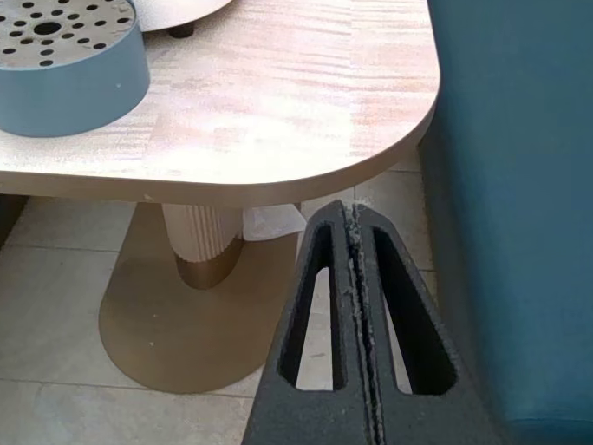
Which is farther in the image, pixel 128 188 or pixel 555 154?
pixel 555 154

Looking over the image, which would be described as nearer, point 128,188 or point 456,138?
point 128,188

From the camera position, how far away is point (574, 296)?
65.0 cm

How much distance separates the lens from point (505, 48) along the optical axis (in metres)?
1.034

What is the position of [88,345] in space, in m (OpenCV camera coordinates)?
(-0.403, 0.239, 1.077)

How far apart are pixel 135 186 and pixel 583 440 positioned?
52.1 centimetres

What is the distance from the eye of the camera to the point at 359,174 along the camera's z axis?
1.187 ft

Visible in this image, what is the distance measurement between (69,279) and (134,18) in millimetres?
923

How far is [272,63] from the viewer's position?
434mm

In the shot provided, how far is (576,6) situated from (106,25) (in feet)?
3.572

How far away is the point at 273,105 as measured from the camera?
0.396 metres

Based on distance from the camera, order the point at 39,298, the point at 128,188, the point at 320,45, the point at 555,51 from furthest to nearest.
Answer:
1. the point at 39,298
2. the point at 555,51
3. the point at 320,45
4. the point at 128,188

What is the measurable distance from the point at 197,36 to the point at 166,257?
843mm

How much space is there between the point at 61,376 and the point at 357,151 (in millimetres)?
887

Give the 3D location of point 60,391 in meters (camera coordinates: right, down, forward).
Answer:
(-0.433, 0.310, 1.012)

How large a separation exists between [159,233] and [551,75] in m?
0.866

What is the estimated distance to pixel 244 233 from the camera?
1.208 meters

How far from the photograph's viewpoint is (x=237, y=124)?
381mm

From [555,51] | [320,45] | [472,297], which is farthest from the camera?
[555,51]

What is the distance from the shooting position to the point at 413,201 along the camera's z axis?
4.529 feet

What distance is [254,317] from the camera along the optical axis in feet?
3.727

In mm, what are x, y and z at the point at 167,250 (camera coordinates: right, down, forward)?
(-289, 62, 1259)

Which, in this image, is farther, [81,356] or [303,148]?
[81,356]
